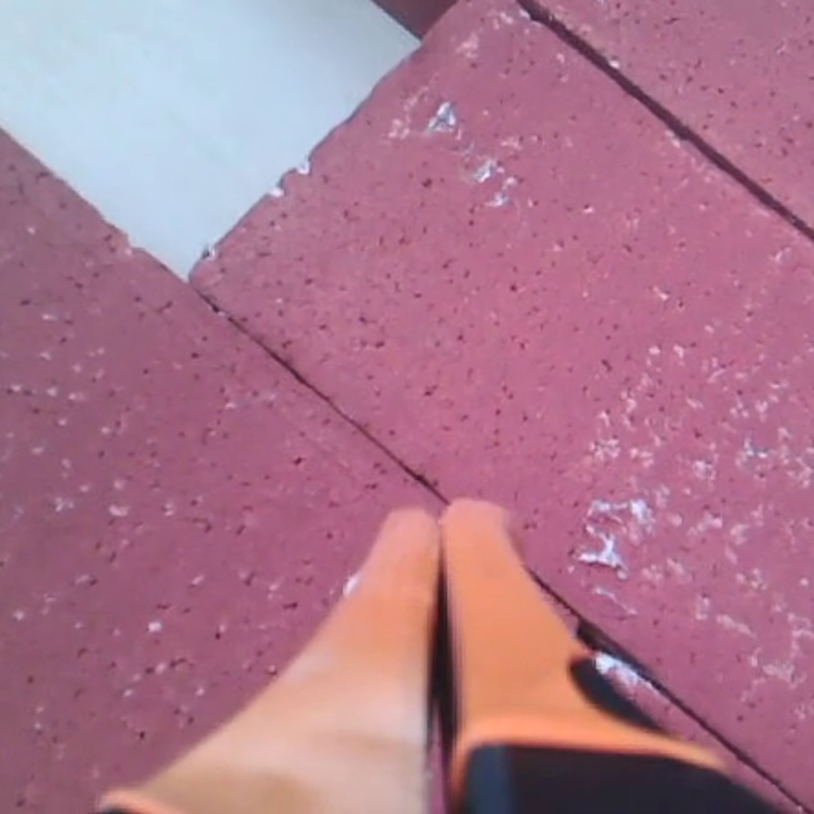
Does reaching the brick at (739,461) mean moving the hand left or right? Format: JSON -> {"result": "right"}
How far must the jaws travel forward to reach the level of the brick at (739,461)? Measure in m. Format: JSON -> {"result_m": 0.096}
